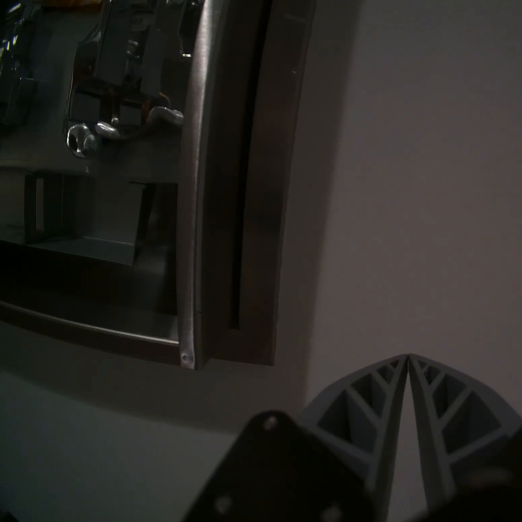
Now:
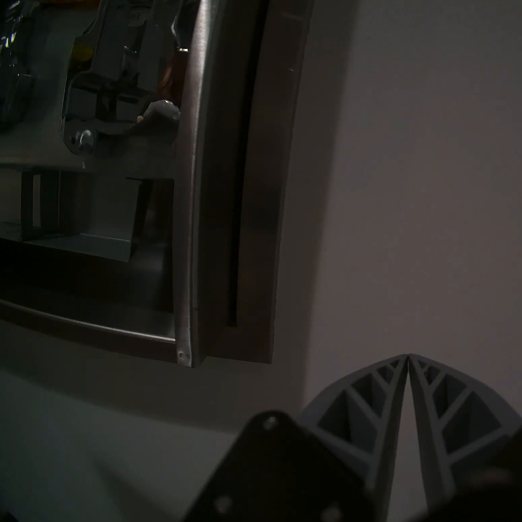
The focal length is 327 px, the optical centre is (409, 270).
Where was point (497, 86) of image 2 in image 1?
[498, 90]
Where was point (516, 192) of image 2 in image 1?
[517, 195]
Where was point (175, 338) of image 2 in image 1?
[179, 341]
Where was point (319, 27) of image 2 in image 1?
[321, 31]
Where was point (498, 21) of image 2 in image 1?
[499, 25]
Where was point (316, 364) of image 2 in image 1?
[318, 366]
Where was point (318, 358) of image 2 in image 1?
[320, 360]
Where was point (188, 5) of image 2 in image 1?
[190, 11]
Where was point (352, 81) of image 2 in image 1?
[353, 85]
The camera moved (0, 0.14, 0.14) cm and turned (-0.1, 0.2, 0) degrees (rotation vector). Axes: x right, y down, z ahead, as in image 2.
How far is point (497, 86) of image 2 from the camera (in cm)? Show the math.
Match in image 1: (498, 90)
Lens distortion: too large to triangulate
Depth by eye ~ 20.2 cm
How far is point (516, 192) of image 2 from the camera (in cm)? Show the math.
Match in image 1: (517, 195)
Lens distortion: small
Corrected for the turn = (517, 195) rotated by (0.1, -0.2, 0) degrees = (516, 194)
Parallax in y = 194 - 192 = 2 px, too small to triangulate
Depth by eye ~ 21.9 cm
